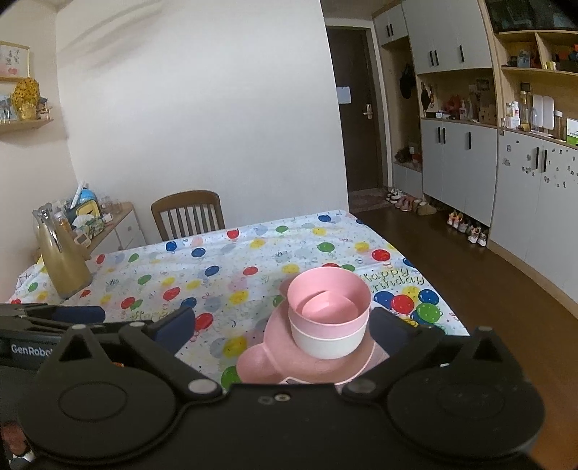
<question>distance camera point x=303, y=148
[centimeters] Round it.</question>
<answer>approx. 147 centimeters</answer>
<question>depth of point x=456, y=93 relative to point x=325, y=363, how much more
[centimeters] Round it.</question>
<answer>approx. 158 centimeters</answer>
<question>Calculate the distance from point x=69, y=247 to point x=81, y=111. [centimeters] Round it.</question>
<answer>approx. 108 centimeters</answer>
